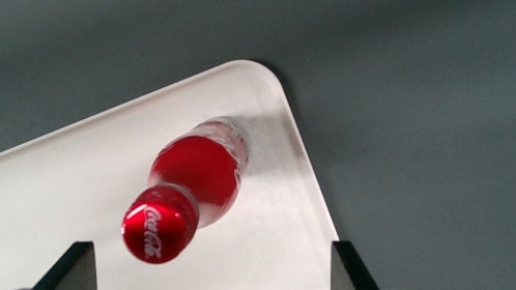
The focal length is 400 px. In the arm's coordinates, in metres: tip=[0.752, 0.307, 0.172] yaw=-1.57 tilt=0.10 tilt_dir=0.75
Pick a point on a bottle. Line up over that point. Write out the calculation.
Bottle: pixel (196, 173)
Spot straight below the gripper: (224, 206)
Error right in the image ≈ -0.013 m
Error up in the image ≈ 0.020 m
Image right, in the arm's axes = (cos(yaw), sin(yaw)) = (cos(-1.57), sin(-1.57)) = (0.001, -1.000)
Image up, in the arm's axes = (-sin(yaw), cos(yaw)) = (1.000, 0.001)
Move = error right * image right + error up * image up = -0.013 * (0.001, -1.000) + 0.020 * (1.000, 0.001) = (0.020, 0.013) m
New position = tip + move = (0.752, 0.307) + (0.020, 0.013) = (0.772, 0.320) m
Length of the move = sqrt(0.020^2 + 0.013^2) = 0.024 m
Lined up before moving (within 0.02 m)? 0.024 >= 0.02, so no
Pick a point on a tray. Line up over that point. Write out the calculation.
Tray: pixel (22, 215)
Spot straight below the gripper: (224, 206)
Error right in the image ≈ -0.190 m
Error up in the image ≈ -0.043 m
Image right, in the arm's axes = (cos(yaw), sin(yaw)) = (cos(-1.57), sin(-1.57)) = (0.001, -1.000)
Image up, in the arm's axes = (-sin(yaw), cos(yaw)) = (1.000, 0.001)
Move = error right * image right + error up * image up = -0.190 * (0.001, -1.000) + (-0.043) * (1.000, 0.001) = (-0.043, 0.190) m
New position = tip + move = (0.752, 0.307) + (-0.043, 0.190) = (0.709, 0.497) m
Length of the move = sqrt((-0.043)^2 + 0.190^2) = 0.195 m
Lined up before moving (within 0.02 m)? 0.195 >= 0.02, so no
